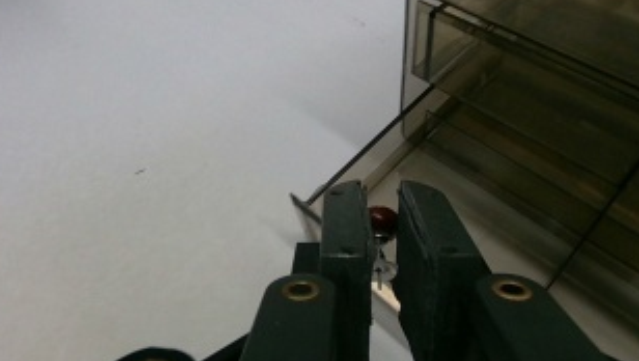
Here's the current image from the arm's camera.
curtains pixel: can't see any curtains
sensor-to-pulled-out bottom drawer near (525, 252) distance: 16 cm
